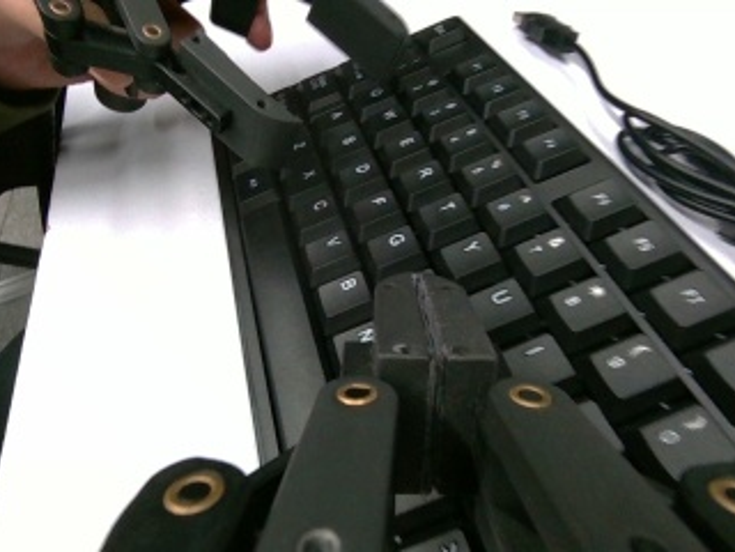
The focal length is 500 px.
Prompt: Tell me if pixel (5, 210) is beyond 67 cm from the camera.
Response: Yes

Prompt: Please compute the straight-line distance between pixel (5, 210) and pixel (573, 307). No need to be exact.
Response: Approximately 177 cm

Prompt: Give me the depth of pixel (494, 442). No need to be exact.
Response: Approximately 7 cm

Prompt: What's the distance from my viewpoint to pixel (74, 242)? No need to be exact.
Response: Approximately 23 cm

